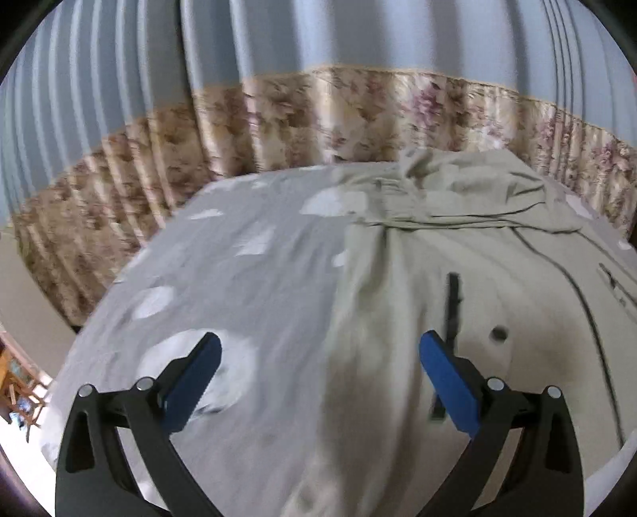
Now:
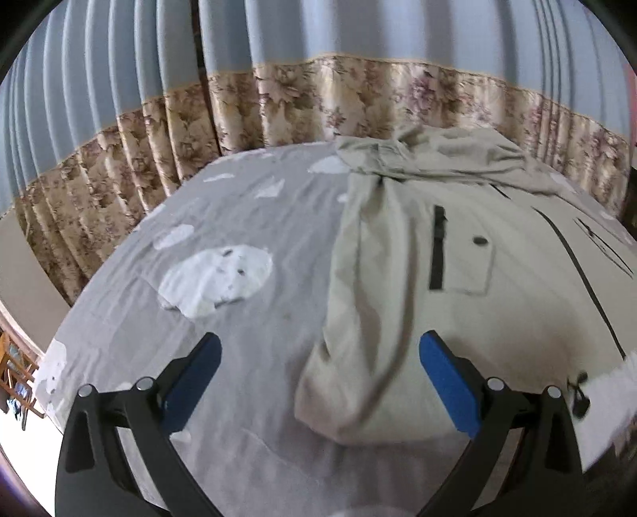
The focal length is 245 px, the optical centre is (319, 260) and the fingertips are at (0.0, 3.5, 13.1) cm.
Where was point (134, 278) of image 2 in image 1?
[115, 354]
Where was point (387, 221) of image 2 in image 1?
[390, 300]
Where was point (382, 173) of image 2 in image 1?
[387, 223]
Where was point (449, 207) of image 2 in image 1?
[464, 274]
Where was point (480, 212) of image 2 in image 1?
[500, 277]
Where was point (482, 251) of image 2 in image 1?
[501, 350]
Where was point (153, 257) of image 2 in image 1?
[132, 330]
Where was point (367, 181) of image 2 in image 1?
[369, 235]
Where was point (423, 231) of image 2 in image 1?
[434, 318]
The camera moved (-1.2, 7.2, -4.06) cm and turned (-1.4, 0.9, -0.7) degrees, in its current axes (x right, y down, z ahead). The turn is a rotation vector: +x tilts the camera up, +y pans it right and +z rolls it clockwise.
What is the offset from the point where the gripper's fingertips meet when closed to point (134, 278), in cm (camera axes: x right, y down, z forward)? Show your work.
Match in image 1: (115, 354)
Lens distortion: too large to triangulate
Depth by eye ≈ 21.8 cm
Right of the camera ≈ -20.8 cm
Down from the camera ≈ 2.0 cm
Offset = (right, down, depth) − fingertips = (-20.8, 2.0, 21.8) − (0.0, 3.5, 13.1) = (-20.8, -1.5, 8.7) cm
Would closing now pinch that exact spot? no
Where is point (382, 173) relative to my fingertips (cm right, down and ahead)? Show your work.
Match in image 1: (387, 223)
Lens distortion: too large to triangulate
Depth by eye ≈ 31.9 cm
Right of the camera ≈ 8.9 cm
Down from the camera ≈ -12.2 cm
Offset = (right, down, depth) − fingertips = (8.9, -12.2, 31.9) − (0.0, 3.5, 13.1) = (8.9, -15.7, 18.8) cm
Would closing now pinch that exact spot? no
